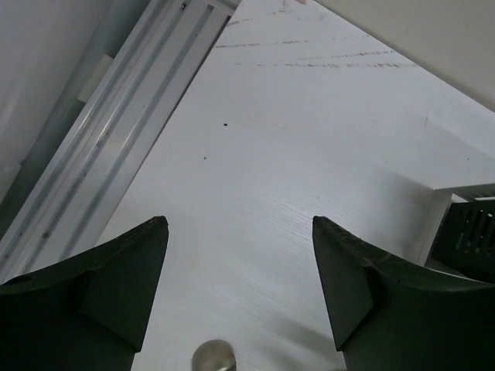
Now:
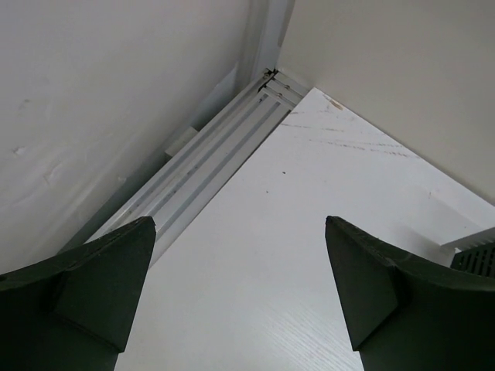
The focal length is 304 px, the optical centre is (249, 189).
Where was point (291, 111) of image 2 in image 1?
[229, 20]
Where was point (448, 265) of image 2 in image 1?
[441, 216]
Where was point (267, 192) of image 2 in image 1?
[205, 157]
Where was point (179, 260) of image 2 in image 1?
hidden
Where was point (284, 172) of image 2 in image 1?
[226, 124]
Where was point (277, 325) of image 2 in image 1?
[234, 324]
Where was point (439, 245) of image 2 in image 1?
[432, 189]
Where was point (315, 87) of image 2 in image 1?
out of view
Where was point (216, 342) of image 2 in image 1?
[165, 354]
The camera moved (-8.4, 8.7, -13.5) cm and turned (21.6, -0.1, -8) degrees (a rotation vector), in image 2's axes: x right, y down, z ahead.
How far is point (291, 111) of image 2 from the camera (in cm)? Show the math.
In image 1: (229, 20)
Lens distortion: small
Corrected for the turn = (229, 20) rotated by (-21.6, 0.1, 8) degrees = (245, 148)
Shift in x = 245 - 291 = -46 px
Pixels from centre = 245 - 249 = -4 px
Depth = (focal length * move right - pixels from centre * move ahead) / shift = (304 * (-8.4) - (-4) * (-13.5)) / (-46) = (-2553.6 - 54) / (-46) = -2607.6 / (-46) = 56.7 cm
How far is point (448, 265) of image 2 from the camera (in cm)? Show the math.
In image 1: (441, 216)
Lens distortion: small
Corrected for the turn = (441, 216) rotated by (-21.6, 0.1, 8) degrees = (453, 374)
Shift in y = 374 - 265 = 109 px
Pixels from centre = 374 - 189 = 185 px
Depth = (focal length * move down - pixels from centre * move ahead) / shift = (304 * 8.7 - 185 * (-13.5)) / 109 = (2644.8 - (-2497.5)) / 109 = 5142.3 / 109 = 47.2 cm
